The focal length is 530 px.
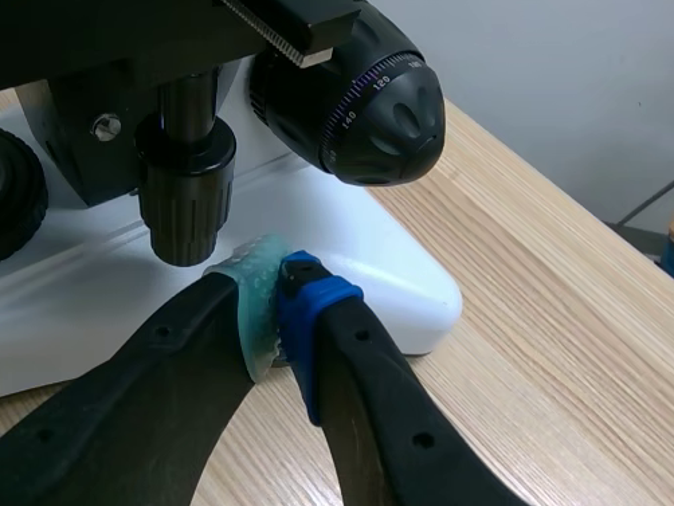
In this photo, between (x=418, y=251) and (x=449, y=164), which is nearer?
(x=418, y=251)

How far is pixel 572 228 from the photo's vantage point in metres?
0.366

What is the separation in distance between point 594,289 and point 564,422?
0.102m

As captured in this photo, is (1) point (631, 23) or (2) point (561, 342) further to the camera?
(1) point (631, 23)

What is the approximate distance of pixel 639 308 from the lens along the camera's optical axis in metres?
0.333

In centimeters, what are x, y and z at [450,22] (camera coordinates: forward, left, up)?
(97.9, -21.0, 42.8)

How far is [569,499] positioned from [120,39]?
10.26 inches

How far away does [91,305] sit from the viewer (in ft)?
0.615

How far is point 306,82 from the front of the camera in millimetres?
170

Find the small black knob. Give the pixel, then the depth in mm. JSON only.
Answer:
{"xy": [187, 204], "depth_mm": 150}

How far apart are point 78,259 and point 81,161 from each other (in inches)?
1.40

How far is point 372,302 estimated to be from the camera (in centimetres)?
23.2

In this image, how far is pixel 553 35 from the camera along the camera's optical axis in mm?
1027

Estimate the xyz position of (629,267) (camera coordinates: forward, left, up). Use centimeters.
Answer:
(35.5, -19.7, -1.0)

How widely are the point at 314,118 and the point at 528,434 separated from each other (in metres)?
0.190

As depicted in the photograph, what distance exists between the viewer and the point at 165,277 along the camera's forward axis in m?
0.200

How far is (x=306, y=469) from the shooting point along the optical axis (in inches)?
8.80

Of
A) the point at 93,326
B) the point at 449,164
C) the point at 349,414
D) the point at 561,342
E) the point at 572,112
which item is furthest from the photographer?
the point at 572,112
